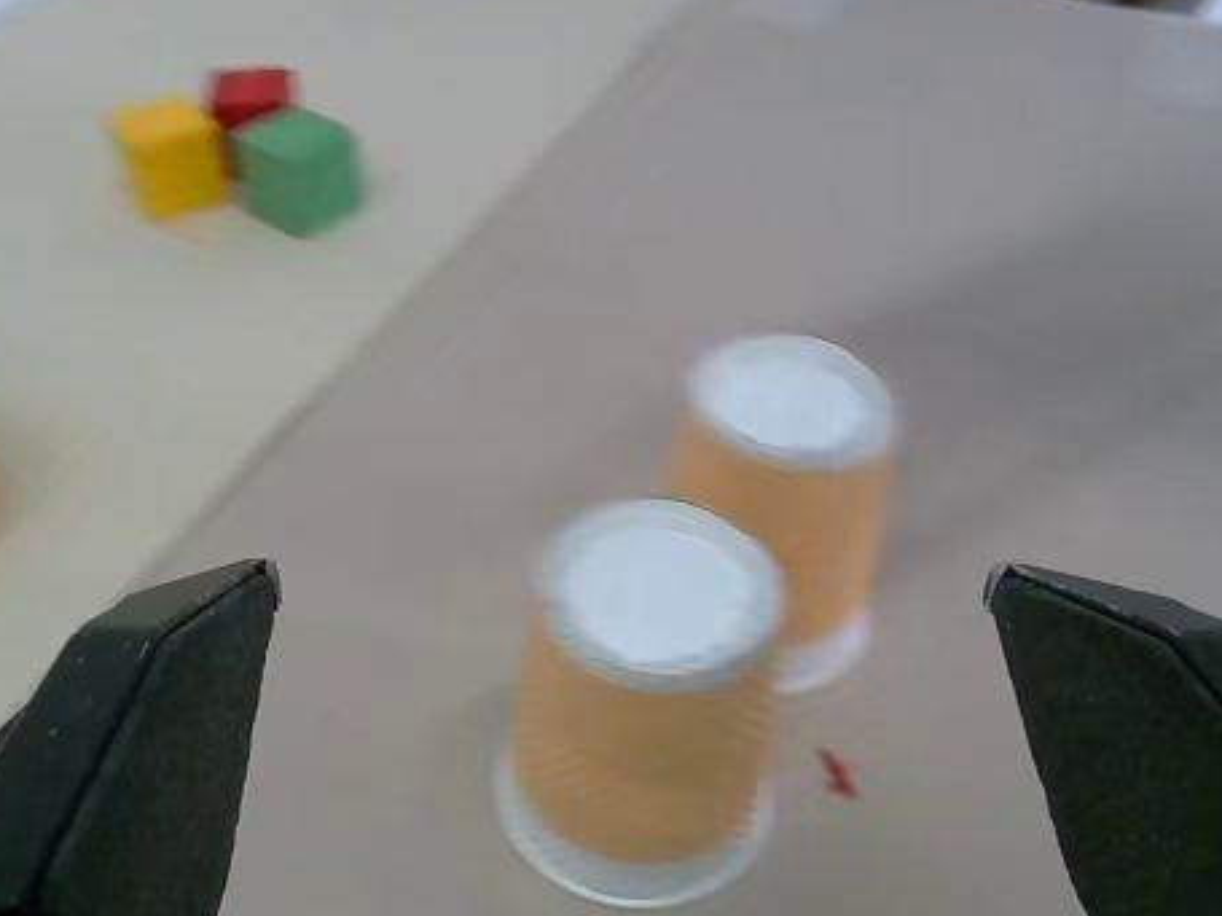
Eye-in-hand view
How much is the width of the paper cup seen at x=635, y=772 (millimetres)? I'd put it at 58 millimeters.
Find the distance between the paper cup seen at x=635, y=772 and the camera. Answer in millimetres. 243 millimeters, roughly.
